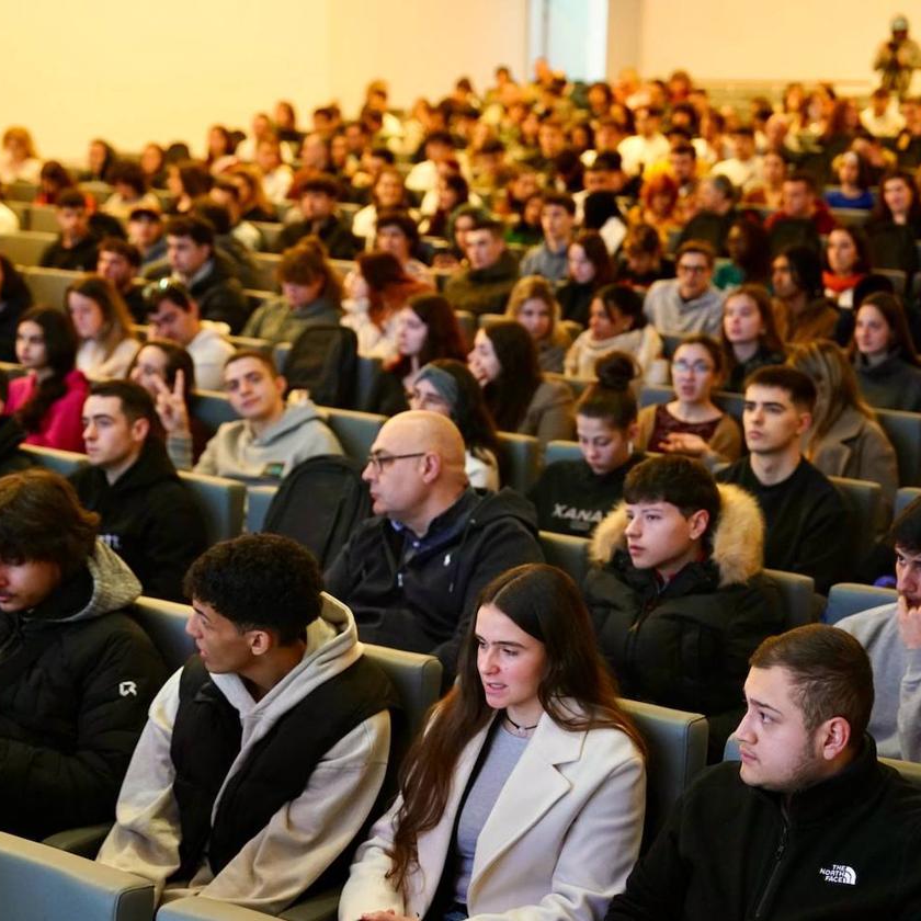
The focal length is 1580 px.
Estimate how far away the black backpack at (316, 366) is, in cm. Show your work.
Opposite edges: (326, 324), (326, 407)
Real size ≈ 29.3 cm
Apparent size = 407 - 324 = 83 px
Distance = focal length * real size / apparent size = 1580 * 29.3 / 83 = 557.8 cm
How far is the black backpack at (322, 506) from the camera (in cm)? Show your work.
Opposite edges: (352, 458), (297, 542)
Real size ≈ 25.8 cm
Apparent size = sqrt((352 - 297)^2 + (542 - 458)^2) = 100 px
Distance = focal length * real size / apparent size = 1580 * 25.8 / 100 = 407.6 cm
